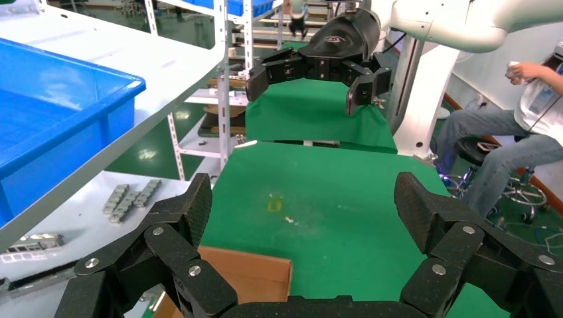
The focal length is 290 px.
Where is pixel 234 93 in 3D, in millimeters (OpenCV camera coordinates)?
(-260, -374, 1552)

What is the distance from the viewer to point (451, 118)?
2049 mm

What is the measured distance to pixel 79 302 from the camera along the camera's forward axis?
0.254 feet

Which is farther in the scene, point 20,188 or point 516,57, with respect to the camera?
point 516,57

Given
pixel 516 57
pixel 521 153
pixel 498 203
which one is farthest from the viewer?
pixel 516 57

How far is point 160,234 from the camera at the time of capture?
10.3cm

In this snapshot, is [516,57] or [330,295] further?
[516,57]

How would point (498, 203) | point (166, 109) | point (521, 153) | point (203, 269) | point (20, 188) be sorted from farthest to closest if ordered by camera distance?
1. point (498, 203)
2. point (521, 153)
3. point (166, 109)
4. point (20, 188)
5. point (203, 269)

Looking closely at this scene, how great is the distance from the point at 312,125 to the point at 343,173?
63.4cm

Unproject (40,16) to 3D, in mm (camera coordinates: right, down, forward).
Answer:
(-528, -319, 626)

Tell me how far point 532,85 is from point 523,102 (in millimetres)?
103

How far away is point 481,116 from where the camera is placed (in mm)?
1930

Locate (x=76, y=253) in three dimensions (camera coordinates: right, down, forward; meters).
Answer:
(-0.470, 0.208, 0.654)

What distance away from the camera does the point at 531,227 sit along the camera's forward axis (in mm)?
1930

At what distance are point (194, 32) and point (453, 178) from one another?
3793 mm

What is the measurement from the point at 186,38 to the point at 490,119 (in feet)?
11.837

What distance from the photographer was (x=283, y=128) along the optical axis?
1391 mm

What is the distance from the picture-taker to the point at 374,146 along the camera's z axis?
4.501 feet

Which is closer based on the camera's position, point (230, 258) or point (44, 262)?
point (230, 258)

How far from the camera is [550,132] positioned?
1.608 meters

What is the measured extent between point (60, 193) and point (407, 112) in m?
1.964

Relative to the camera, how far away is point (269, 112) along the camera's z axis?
4.448 ft

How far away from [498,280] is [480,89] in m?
3.773
